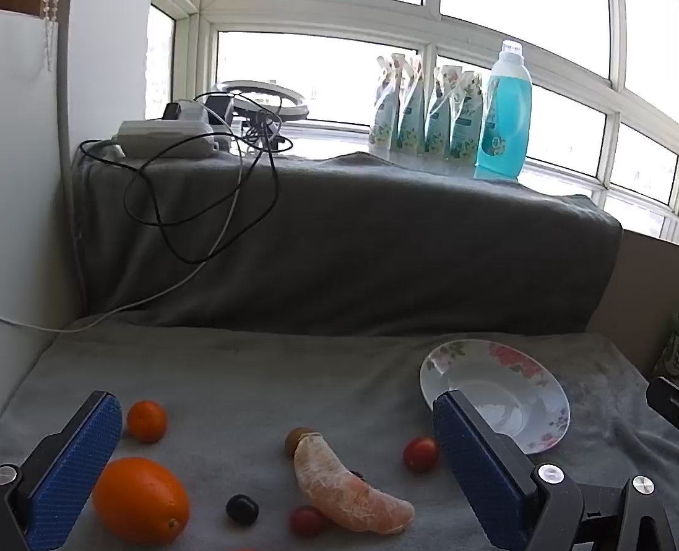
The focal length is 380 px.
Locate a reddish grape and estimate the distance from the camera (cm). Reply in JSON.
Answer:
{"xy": [307, 521], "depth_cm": 22.7}

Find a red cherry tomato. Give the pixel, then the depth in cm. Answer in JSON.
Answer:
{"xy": [419, 454], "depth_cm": 29.2}

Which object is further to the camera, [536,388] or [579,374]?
[579,374]

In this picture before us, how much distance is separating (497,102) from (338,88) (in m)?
0.534

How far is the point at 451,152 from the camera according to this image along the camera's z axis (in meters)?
0.823

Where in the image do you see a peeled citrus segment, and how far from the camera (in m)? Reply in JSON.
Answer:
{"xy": [350, 493], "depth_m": 0.242}

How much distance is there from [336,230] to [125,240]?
0.835 feet

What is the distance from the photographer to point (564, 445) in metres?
0.328

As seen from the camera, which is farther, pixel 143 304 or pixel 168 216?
pixel 143 304

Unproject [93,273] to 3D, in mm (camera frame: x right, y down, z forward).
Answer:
(-311, -4, 412)

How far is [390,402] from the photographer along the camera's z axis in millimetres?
372

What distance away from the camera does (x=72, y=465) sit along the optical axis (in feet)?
0.214

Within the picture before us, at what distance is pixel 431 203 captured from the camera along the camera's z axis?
17.65 inches

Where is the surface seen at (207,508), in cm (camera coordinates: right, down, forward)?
(-9.2, 17.5, 23.3)

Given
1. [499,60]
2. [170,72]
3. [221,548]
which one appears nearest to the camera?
[221,548]

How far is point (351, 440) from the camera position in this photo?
0.322 metres

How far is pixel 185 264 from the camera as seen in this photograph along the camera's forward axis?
441 millimetres

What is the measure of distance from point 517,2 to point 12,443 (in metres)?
1.674

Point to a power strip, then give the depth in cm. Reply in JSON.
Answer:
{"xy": [168, 137], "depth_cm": 40.3}

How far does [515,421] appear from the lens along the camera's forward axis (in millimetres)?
359

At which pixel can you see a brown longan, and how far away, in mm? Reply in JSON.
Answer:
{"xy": [296, 436], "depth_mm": 297}

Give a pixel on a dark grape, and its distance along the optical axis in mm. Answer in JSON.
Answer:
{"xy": [242, 509], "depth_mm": 227}

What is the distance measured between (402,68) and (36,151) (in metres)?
0.697
